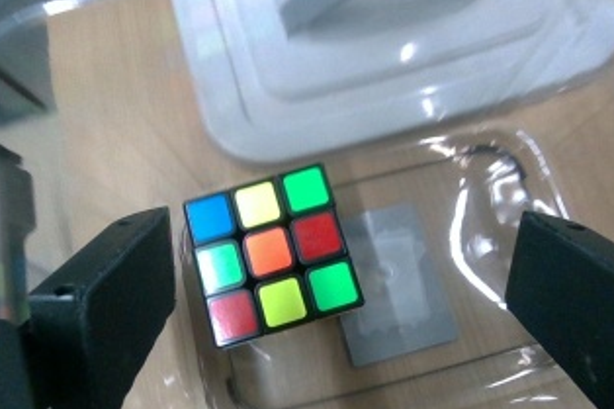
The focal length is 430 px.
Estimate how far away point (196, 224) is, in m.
0.16
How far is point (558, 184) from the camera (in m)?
0.22
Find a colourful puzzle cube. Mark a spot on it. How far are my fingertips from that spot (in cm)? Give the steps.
Where the fingertips would meet: pixel (332, 237), depth ≈ 11.2 cm
Colourful puzzle cube: pixel (274, 267), depth ≈ 15.3 cm
Ahead = object depth − fingertip depth = 15.3 − 11.2 = 4.1 cm
Right of the fingertips ≈ -1.7 cm
Down from the fingertips ≈ 1.3 cm
Distance = √(ahead² + right² + down²) = √(4.1² + (-1.7)² + 1.3²) = 4.6 cm
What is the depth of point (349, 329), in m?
0.20
